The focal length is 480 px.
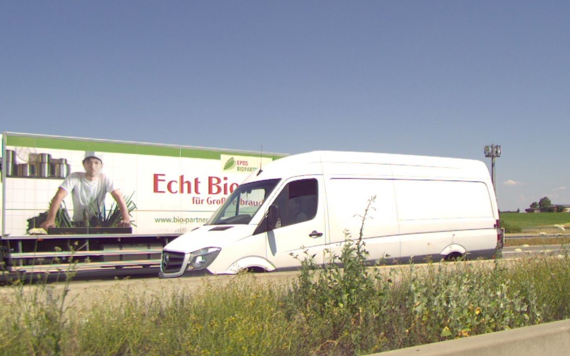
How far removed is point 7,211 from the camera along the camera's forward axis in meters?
11.7

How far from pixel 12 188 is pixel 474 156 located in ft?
35.8

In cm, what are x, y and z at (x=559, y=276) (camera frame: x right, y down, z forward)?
(296, 102, 517)

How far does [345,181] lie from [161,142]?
7.08 meters

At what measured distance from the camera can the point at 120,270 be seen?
14.5m

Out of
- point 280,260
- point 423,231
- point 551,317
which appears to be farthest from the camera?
point 423,231

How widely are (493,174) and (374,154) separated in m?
3.24

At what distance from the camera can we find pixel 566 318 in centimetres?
306

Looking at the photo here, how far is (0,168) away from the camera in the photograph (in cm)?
1179

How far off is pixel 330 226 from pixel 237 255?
5.33ft

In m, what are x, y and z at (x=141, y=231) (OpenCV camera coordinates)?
(-3.96, 1.44, 13.20)

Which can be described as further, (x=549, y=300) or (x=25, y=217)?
(x=25, y=217)

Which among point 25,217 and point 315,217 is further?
point 25,217

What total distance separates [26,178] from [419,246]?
984cm

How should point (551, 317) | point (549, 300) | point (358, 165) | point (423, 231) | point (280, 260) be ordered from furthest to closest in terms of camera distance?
point (423, 231) → point (358, 165) → point (280, 260) → point (549, 300) → point (551, 317)

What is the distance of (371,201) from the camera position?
8280mm

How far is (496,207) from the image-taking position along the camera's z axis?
10.0 m

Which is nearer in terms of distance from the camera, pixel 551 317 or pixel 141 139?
pixel 551 317

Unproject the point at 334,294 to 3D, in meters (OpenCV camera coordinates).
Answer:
(0.40, 0.90, 3.83)

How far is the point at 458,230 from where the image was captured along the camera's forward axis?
30.7ft

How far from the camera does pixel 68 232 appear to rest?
1226cm

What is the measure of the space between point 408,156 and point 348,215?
6.14ft

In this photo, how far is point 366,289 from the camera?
11.8 ft
